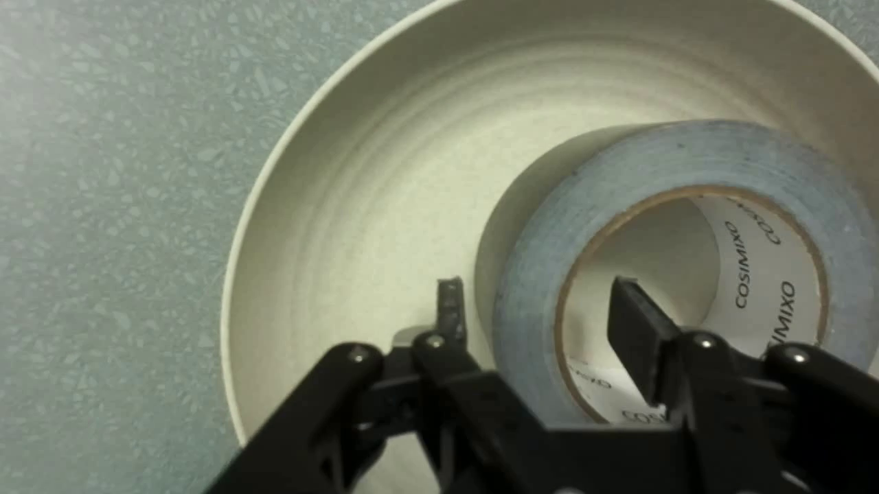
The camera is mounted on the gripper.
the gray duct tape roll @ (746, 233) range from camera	0.17 meters.
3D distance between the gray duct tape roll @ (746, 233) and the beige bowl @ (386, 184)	0.12 meters.
